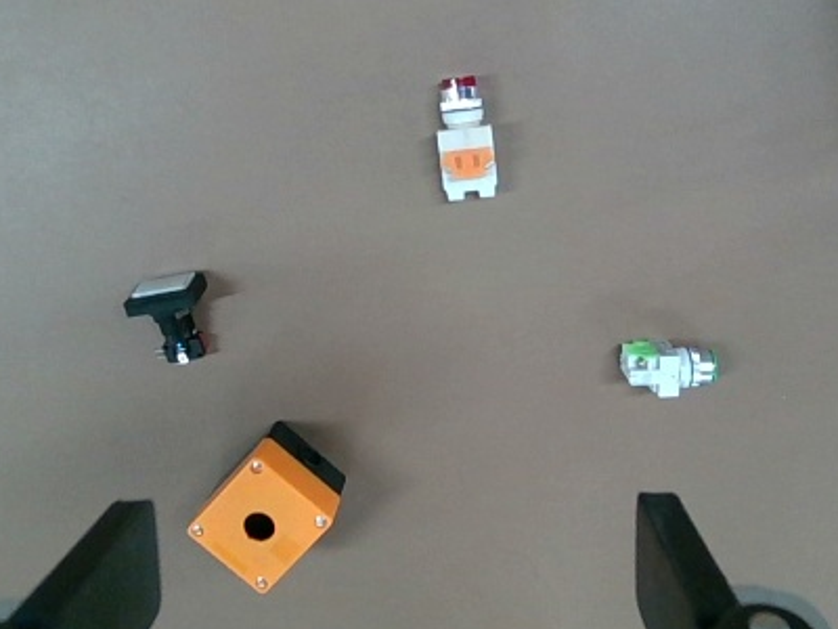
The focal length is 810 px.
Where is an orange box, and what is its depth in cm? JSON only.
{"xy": [275, 504], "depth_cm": 55.4}
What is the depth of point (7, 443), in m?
0.618
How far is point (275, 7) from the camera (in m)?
0.558
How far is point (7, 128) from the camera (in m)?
0.577
